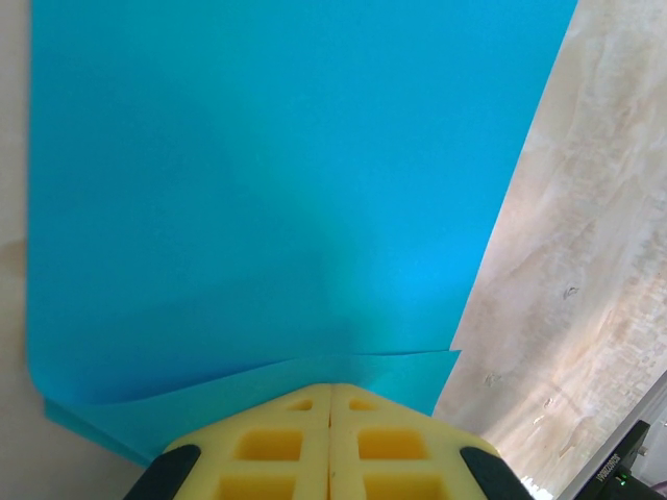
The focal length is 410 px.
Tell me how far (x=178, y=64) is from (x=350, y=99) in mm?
30

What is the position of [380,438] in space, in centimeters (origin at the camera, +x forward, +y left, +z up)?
(7.1, -0.9, -3.2)

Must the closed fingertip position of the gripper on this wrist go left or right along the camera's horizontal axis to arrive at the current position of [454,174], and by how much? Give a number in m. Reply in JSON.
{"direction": "right", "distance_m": 0.029}

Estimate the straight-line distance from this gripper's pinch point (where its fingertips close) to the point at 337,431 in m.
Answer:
0.03

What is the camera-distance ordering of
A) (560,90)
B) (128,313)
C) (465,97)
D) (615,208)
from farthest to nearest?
(615,208) → (560,90) → (465,97) → (128,313)

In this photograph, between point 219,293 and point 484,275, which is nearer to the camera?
point 219,293

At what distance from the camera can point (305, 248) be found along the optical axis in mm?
78

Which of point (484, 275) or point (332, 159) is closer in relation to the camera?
point (332, 159)

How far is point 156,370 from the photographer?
6.8 centimetres

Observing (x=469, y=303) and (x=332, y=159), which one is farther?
(x=469, y=303)

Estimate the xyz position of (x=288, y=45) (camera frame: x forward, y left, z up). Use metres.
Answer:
(0.062, 0.006, 0.031)

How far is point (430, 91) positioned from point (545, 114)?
0.155 feet

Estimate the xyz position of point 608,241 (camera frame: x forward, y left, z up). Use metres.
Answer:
(0.176, -0.122, 0.005)

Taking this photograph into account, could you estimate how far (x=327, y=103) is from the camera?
0.227ft

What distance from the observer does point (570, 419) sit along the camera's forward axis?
0.25 m

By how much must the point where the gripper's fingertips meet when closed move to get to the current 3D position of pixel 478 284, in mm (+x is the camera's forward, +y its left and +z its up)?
(25, -43, 25)

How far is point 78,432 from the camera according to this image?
2.40 inches

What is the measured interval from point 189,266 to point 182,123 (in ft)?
0.07

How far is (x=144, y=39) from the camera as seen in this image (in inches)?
1.98

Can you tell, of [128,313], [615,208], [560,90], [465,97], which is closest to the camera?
[128,313]

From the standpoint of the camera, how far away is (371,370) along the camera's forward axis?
103mm

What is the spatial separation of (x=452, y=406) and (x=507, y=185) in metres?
0.08

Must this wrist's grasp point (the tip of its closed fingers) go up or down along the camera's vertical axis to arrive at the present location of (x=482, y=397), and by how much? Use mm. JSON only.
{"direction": "down", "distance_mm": 19}

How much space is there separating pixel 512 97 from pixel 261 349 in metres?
0.08

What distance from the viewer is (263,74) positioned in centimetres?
6.1

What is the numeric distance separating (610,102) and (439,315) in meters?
0.09

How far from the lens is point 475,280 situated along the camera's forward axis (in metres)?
0.12
